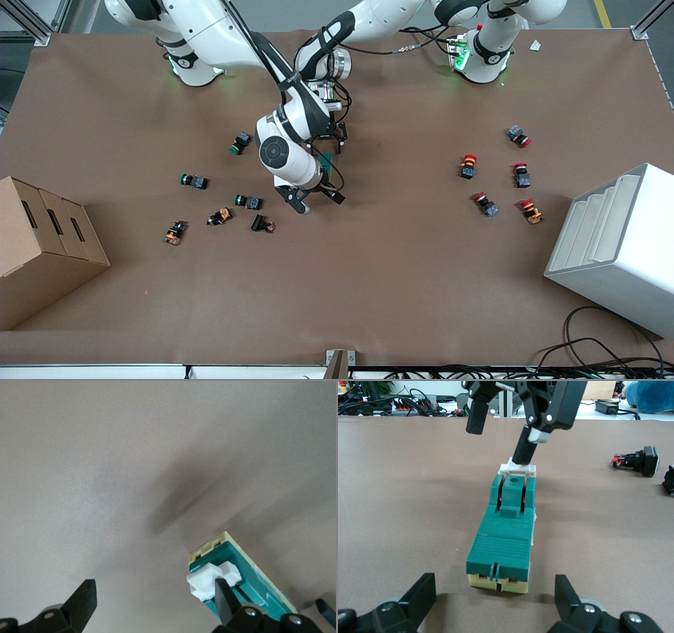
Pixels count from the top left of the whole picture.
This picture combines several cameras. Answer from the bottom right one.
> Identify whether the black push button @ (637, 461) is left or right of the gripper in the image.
right
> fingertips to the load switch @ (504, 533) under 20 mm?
No
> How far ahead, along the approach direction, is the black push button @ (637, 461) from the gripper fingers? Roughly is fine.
17 cm or so.
